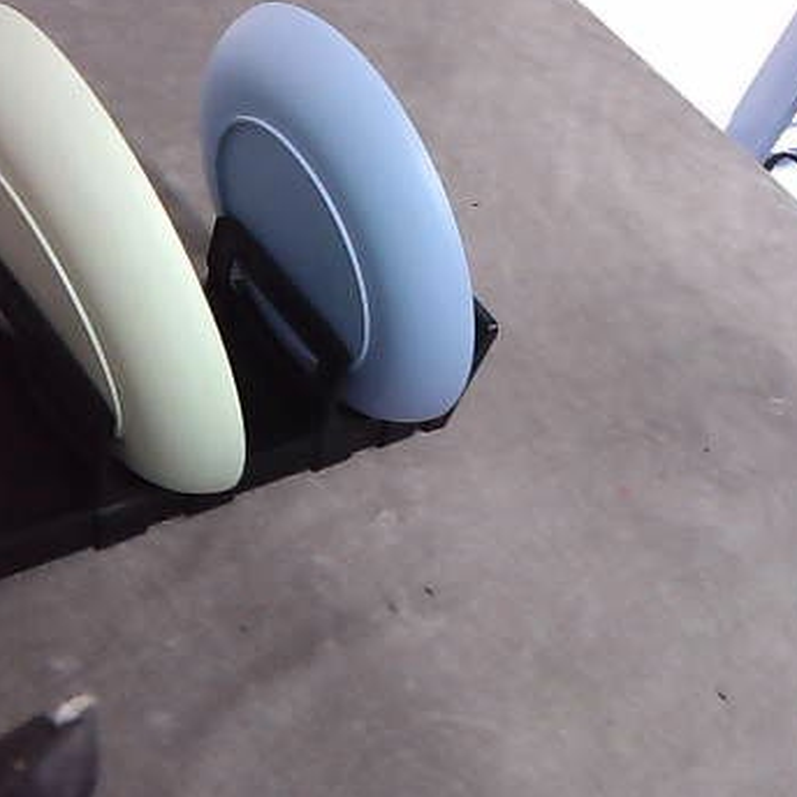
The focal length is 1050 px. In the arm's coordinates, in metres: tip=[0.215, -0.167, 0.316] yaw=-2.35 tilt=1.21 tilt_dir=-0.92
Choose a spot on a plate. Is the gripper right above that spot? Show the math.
Plate: at (59, 198)
Spot straight below the gripper: below the image
Offset right in the image ~ -0.105 m
Offset up in the image ~ 0.232 m
Image right, in the arm's axes = (cos(yaw), sin(yaw)) = (cos(-2.35), sin(-2.35)) = (-0.703, -0.711)
Image up, in the arm's axes = (-sin(yaw), cos(yaw)) = (0.711, -0.703)
Move = offset right * image right + offset up * image up = -0.105 * (-0.703, -0.711) + 0.232 * (0.711, -0.703) = (0.239, -0.088) m
New position = tip + move = (0.215, -0.167) + (0.239, -0.088) = (0.454, -0.255) m
Distance to move = sqrt(0.239**2 + (-0.088)**2) = 0.255 m
Lined up (within 0.02 m)? 0.255 >= 0.02, so no
